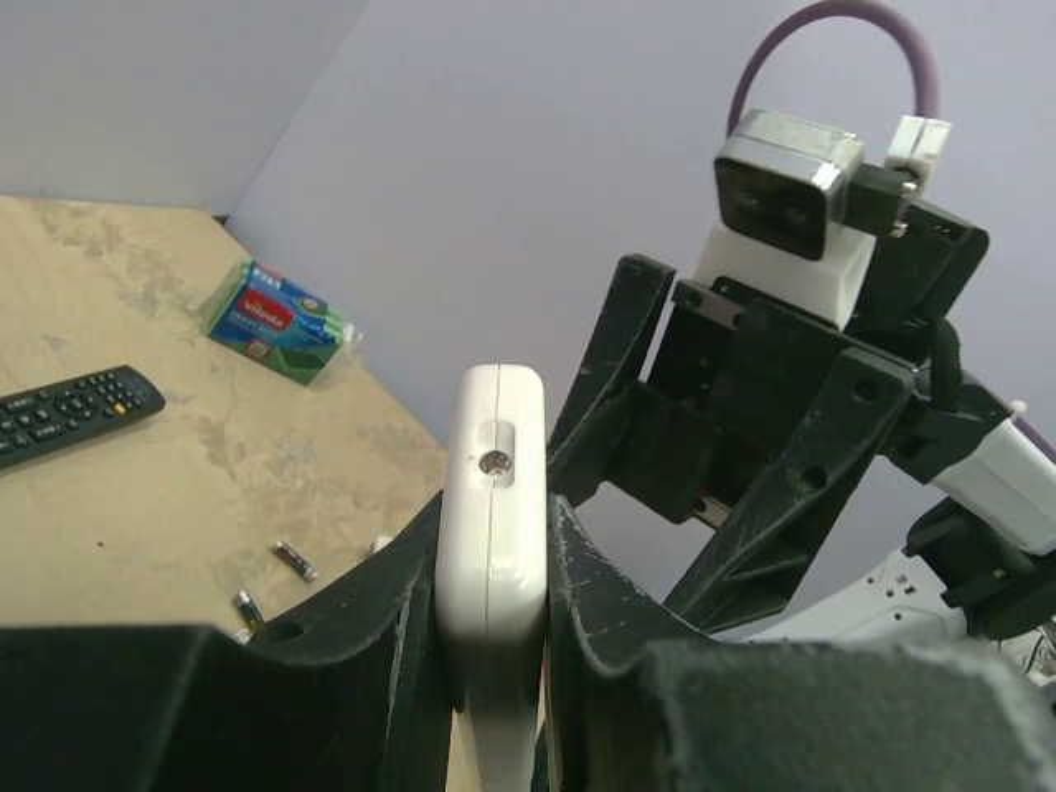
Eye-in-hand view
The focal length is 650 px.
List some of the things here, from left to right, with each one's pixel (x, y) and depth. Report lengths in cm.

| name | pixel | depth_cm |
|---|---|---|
| black remote control | [42, 421] | 43.0 |
| blue green sponge pack | [256, 311] | 64.3 |
| small battery | [306, 570] | 51.6 |

